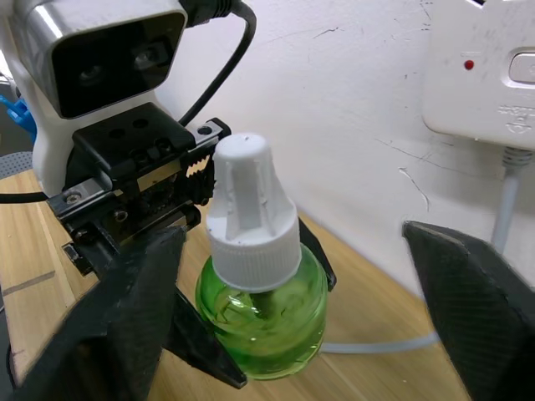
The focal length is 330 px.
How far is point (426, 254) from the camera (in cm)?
9.1
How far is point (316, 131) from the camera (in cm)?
31.3
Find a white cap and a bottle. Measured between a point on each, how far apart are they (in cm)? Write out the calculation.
White cap: pixel (252, 221), depth ≈ 8.5 cm
Bottle: pixel (261, 294), depth ≈ 9.5 cm
Difference in the image plane ≈ 2.2 cm
Depth difference = 9.5 - 8.5 = 1.0 cm
Distance = sqrt(difference in the image plane^2 + depth difference^2) = sqrt(2.2^2 + 1.0^2) = 2.4 cm
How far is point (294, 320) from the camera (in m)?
0.103
